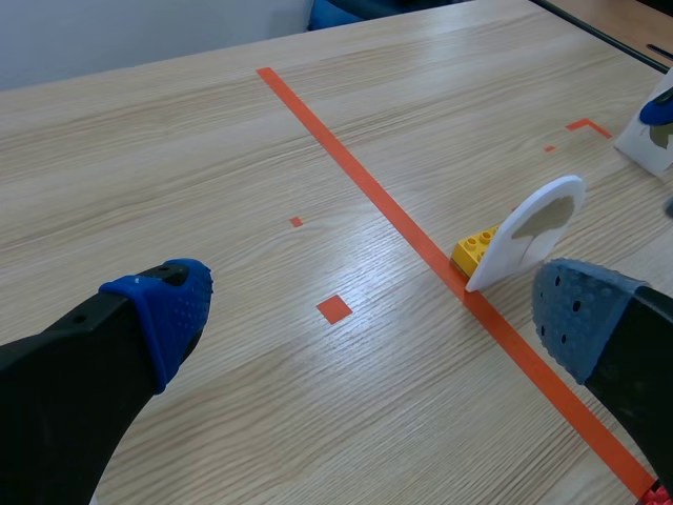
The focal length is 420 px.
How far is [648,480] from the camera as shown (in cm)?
25.4

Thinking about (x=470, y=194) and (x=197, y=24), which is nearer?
(x=470, y=194)

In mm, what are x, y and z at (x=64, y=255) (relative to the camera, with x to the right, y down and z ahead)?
(-200, -4, 298)

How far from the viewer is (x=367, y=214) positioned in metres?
0.350

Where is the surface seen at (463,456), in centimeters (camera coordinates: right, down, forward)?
(7.5, 12.0, 25.2)

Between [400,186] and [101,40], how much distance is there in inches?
36.49

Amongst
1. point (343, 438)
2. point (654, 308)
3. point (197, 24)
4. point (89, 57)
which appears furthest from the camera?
point (197, 24)

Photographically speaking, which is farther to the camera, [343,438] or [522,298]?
[522,298]

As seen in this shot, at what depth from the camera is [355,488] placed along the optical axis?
236 mm

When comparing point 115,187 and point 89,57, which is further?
point 89,57

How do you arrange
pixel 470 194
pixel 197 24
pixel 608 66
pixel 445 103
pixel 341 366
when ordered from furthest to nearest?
pixel 197 24 > pixel 608 66 > pixel 445 103 > pixel 470 194 > pixel 341 366

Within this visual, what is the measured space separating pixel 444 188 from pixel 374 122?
104 millimetres

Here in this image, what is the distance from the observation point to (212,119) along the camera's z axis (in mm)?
395

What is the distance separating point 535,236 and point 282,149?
228mm

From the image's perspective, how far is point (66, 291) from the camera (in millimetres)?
282

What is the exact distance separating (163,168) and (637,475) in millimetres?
410

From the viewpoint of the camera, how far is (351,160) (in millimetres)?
384

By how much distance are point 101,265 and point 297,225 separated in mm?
146

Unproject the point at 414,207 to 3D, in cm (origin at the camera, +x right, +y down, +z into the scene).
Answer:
(6.5, -4.5, 35.9)

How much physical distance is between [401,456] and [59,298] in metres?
0.248

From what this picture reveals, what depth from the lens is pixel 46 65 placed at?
0.879m

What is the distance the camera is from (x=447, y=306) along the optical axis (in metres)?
0.308

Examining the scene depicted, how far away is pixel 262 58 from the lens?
45.9 centimetres
